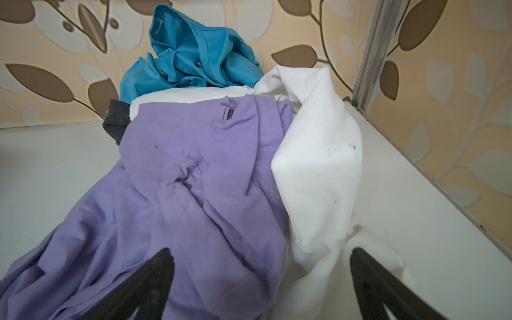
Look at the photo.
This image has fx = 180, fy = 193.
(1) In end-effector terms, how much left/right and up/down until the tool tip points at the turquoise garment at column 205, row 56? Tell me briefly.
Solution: Translate 8.4cm to the left and 9.2cm up.
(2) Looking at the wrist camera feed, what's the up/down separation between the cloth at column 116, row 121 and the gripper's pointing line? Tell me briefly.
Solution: About 1.1cm up.
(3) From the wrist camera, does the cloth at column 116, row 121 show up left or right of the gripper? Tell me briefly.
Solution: Left, that's it.
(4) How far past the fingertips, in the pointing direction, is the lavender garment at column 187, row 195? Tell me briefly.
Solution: 6.2cm ahead.
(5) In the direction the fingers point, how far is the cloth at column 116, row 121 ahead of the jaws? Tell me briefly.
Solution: I'd say 19.8cm.
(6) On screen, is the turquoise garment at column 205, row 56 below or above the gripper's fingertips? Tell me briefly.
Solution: The turquoise garment at column 205, row 56 appears above the gripper's fingertips in the 2D image.
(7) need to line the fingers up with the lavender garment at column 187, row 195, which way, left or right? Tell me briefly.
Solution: Should be left.
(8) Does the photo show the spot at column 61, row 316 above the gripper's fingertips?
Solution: No.
